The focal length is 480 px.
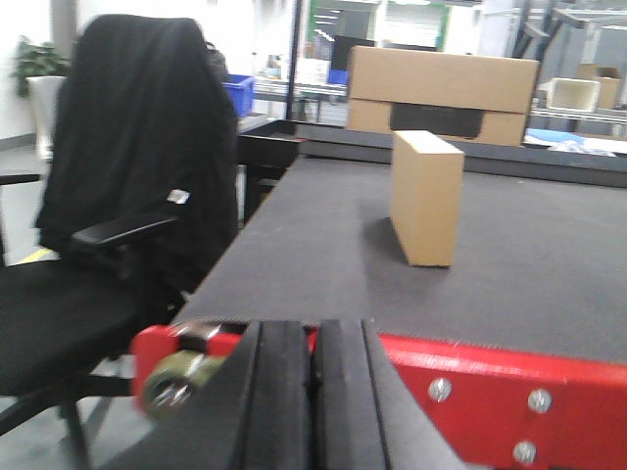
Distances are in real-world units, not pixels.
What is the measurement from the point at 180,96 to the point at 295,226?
1.825 ft

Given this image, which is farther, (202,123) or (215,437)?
(202,123)

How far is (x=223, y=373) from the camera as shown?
88mm

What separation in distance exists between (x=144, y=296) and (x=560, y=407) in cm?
89.1

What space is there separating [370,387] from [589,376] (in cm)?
34.7

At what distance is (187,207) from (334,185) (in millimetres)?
363

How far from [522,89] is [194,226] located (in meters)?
0.880

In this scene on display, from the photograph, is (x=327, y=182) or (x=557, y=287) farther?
(x=327, y=182)

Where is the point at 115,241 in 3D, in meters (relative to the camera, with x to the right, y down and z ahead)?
(-0.360, 0.052, 0.940)

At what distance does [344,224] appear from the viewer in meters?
0.774

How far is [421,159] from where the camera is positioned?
576mm

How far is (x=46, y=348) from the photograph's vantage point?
93.5cm

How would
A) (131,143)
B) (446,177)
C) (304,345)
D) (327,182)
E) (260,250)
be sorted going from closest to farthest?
(304,345), (446,177), (260,250), (327,182), (131,143)

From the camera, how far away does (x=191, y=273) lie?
116.2 centimetres

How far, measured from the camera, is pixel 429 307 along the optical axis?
1.721 feet

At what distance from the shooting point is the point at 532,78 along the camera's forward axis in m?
1.204

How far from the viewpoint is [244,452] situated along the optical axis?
6.9 centimetres

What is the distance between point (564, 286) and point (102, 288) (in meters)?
0.985

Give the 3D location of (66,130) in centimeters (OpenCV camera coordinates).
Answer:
(-58.6, -20.9, 121.3)

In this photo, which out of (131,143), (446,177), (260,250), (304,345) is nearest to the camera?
(304,345)

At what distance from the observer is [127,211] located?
115.0cm

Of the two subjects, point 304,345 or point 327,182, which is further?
point 327,182

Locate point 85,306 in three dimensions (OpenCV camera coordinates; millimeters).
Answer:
(-479, 205, 1082)
